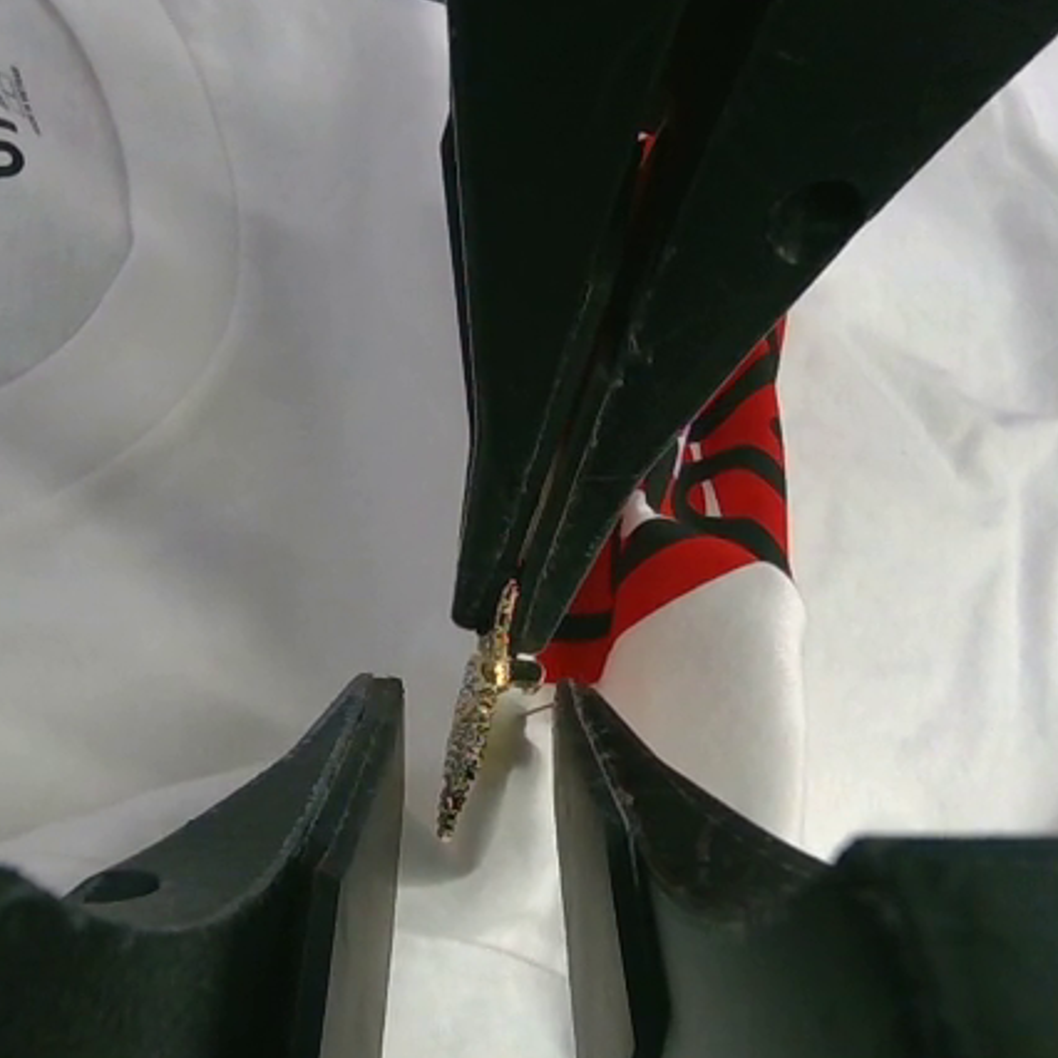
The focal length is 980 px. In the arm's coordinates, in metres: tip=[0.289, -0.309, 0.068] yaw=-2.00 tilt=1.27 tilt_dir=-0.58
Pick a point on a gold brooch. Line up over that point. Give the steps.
Gold brooch: at (492, 666)
Where the gripper would land: (476, 703)
Gap right in the picture ≈ 0.000 m
Gap up in the picture ≈ 0.004 m
Picture right, in the arm's axes = (cos(yaw), sin(yaw)) = (cos(-2.00), sin(-2.00)) = (-0.416, -0.909)
Picture up, in the arm's axes = (-sin(yaw), cos(yaw)) = (0.909, -0.416)
Move = gap right × picture right + gap up × picture up = 0.000 × (-0.416, -0.909) + 0.004 × (0.909, -0.416) = (0.004, -0.002) m
Target = tip + move = (0.289, -0.309) + (0.004, -0.002) = (0.293, -0.311) m
Distance to move = √(0.004² + (-0.002)²) = 0.004 m
Lined up before moving (within 0.02 m)? 0.004 < 0.02, so yes
